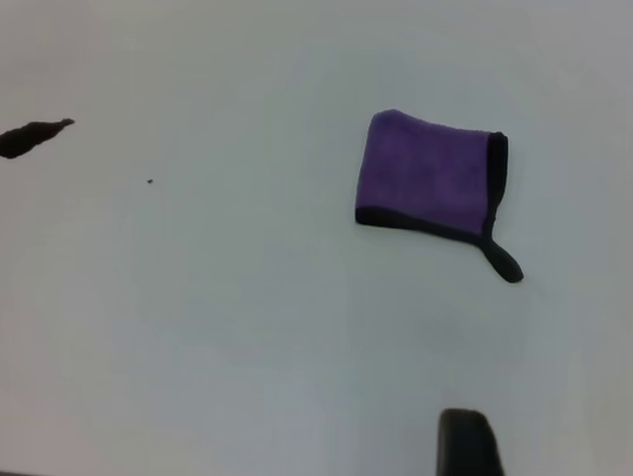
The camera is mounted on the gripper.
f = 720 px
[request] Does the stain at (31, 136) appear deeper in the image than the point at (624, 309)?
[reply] Yep
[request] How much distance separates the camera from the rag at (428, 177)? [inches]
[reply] 23.1 inches
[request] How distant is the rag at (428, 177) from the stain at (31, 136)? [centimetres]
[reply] 33.2 centimetres
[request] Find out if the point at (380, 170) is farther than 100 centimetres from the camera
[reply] Nope
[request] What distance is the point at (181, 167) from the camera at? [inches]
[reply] 23.8 inches
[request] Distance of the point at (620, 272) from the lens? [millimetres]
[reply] 556 millimetres
